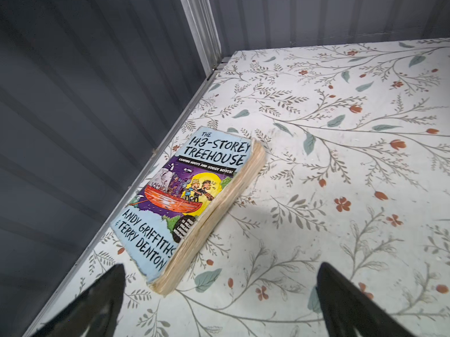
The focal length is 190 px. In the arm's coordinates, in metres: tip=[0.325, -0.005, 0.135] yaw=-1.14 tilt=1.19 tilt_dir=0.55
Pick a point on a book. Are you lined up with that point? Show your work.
Book: pixel (163, 226)
Where the gripper would land, going straight down: (253, 308)
Error right in the picture ≈ -0.096 m
Error up in the picture ≈ 0.077 m
Picture right, in the arm's axes = (cos(yaw), sin(yaw)) = (cos(-1.14), sin(-1.14)) = (0.418, -0.909)
Picture up, in the arm's axes = (-sin(yaw), cos(yaw)) = (0.909, 0.418)
Move = error right × picture right + error up × picture up = -0.096 × (0.418, -0.909) + 0.077 × (0.909, 0.418) = (0.030, 0.119) m
New position = tip + move = (0.325, -0.005) + (0.030, 0.119) = (0.355, 0.114) m
Distance to move = √(0.030² + 0.119²) = 0.123 m
Lined up (within 0.02 m)? 0.123 ≥ 0.02, so no
